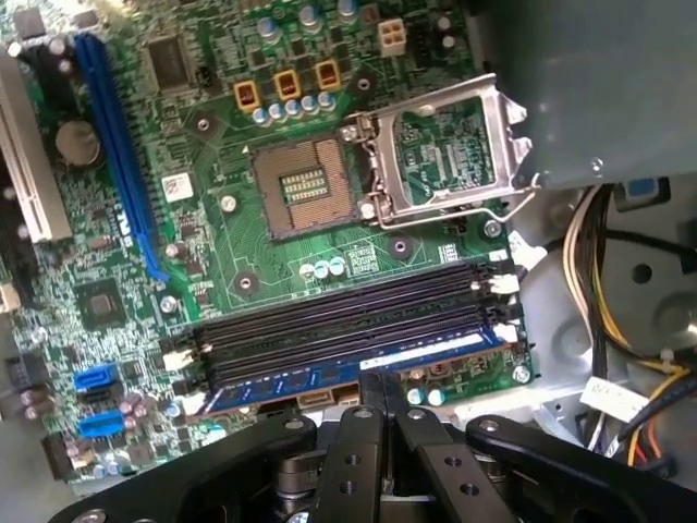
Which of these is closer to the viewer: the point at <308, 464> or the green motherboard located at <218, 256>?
the point at <308, 464>
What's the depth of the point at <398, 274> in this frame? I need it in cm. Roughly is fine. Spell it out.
twenty centimetres
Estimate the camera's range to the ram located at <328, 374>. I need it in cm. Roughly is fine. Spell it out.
nineteen centimetres
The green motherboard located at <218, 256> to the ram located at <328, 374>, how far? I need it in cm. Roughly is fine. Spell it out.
seven centimetres
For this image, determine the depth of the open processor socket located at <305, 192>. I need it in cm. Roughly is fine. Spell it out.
twenty centimetres
